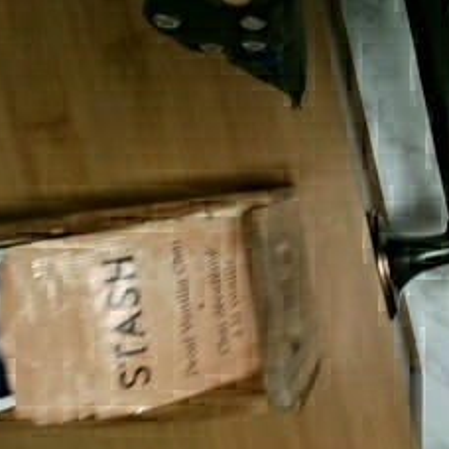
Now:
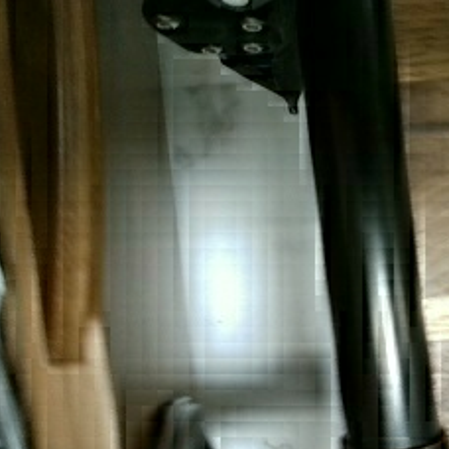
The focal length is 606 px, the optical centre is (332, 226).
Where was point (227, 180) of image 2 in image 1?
out of view
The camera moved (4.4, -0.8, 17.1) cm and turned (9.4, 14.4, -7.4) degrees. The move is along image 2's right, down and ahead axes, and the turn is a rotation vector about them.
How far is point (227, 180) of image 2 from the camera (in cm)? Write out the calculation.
Same point in image 1: out of view, so can't triangulate
Estimated depth ≈ 21.0 cm
